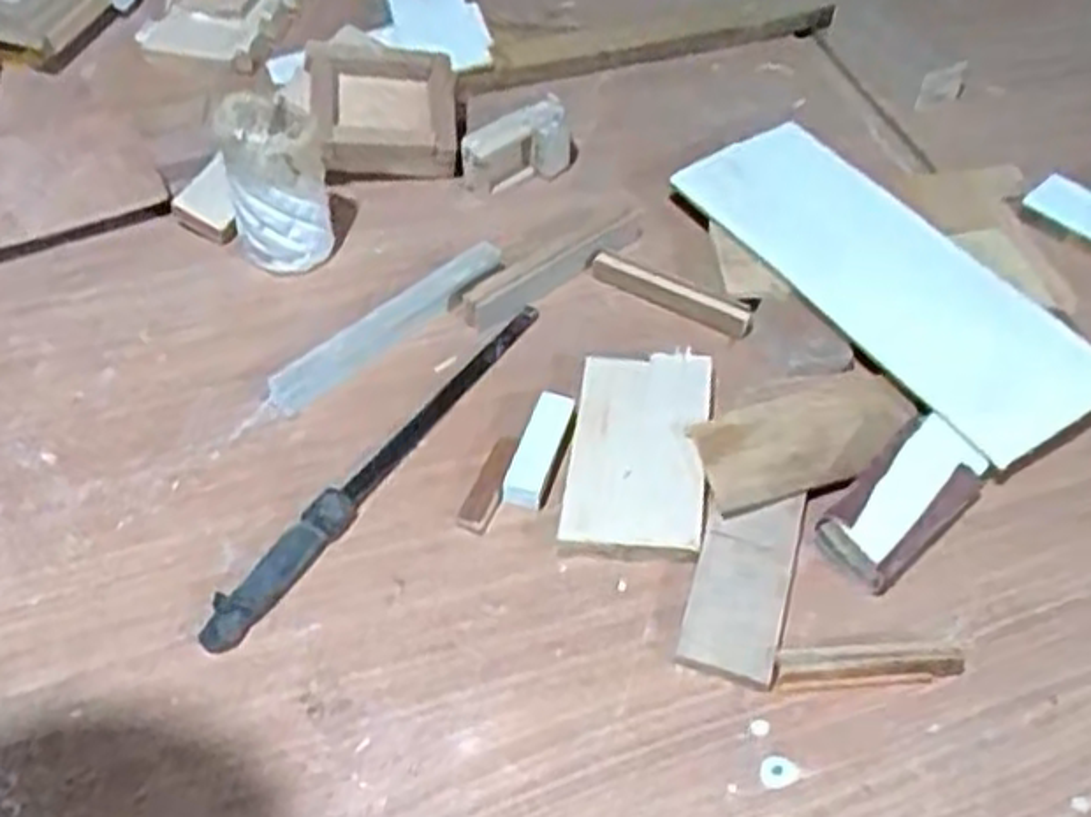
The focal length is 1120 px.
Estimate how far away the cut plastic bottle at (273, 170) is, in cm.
76.5
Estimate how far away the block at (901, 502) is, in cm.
64.5
